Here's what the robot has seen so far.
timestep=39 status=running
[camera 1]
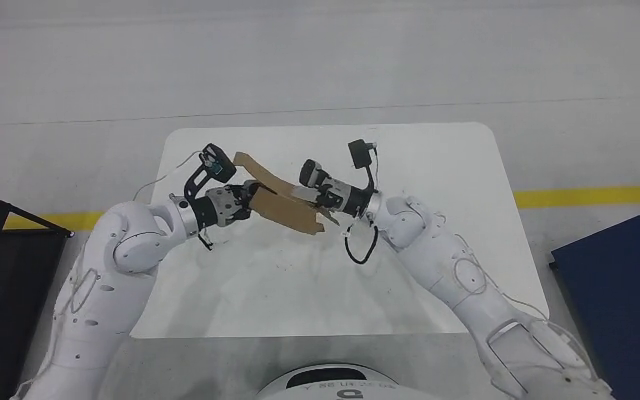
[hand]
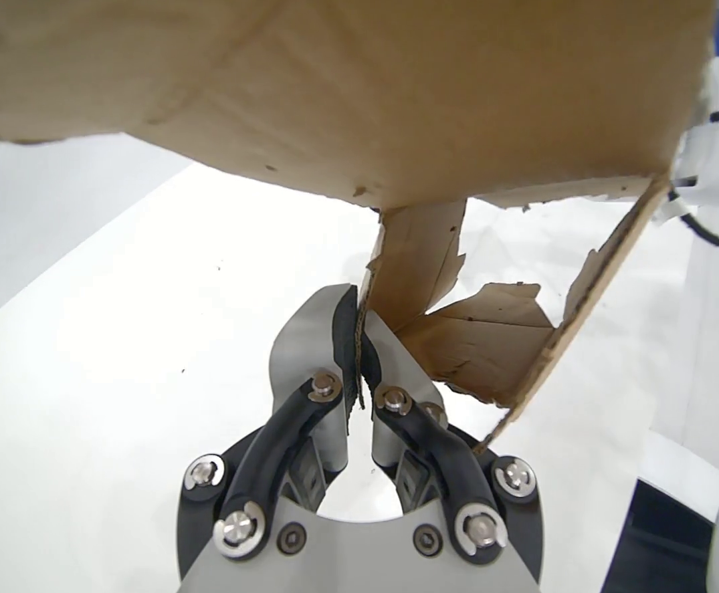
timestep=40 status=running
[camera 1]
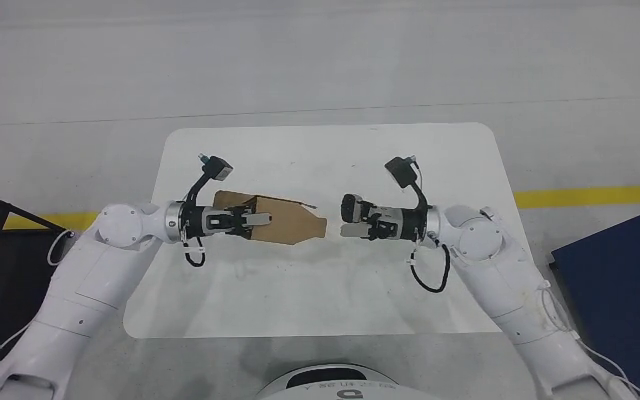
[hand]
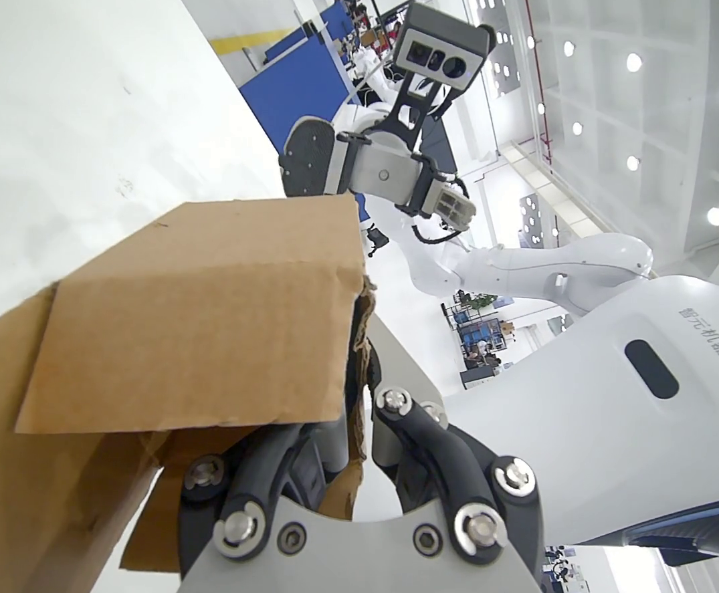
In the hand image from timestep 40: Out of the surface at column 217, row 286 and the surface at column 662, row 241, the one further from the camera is the surface at column 662, row 241.
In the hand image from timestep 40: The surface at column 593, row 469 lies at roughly 298 mm from the camera.
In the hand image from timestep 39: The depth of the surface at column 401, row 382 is 97 mm.
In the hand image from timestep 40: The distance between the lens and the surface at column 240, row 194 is 500 mm.
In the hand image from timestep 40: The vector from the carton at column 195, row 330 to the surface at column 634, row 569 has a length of 6197 mm.
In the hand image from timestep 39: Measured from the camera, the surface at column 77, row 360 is 278 mm away.
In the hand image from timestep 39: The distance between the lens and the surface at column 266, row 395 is 283 mm.
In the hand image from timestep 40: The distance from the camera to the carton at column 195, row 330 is 68 mm.
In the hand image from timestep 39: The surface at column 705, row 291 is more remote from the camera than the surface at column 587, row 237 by 937 mm.
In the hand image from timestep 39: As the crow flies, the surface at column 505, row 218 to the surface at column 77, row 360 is 493 mm.
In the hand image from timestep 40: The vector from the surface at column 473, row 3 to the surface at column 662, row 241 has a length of 5172 mm.
